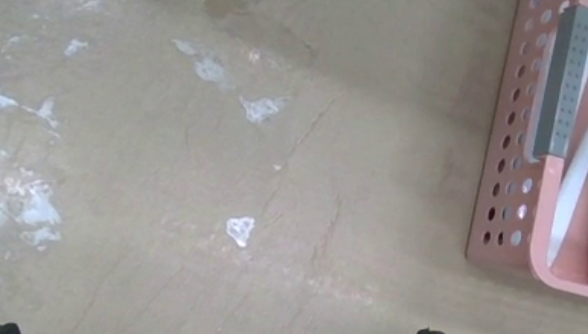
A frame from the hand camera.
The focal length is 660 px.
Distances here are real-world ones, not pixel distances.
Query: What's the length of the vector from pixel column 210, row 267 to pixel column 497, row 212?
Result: From pixel column 210, row 267 to pixel column 497, row 212 it is 16.7 centimetres.
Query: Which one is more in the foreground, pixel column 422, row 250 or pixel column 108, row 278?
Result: Looking at pixel column 422, row 250 and pixel column 108, row 278, what sits nearer the lens is pixel column 108, row 278.
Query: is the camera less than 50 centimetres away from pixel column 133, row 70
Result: yes
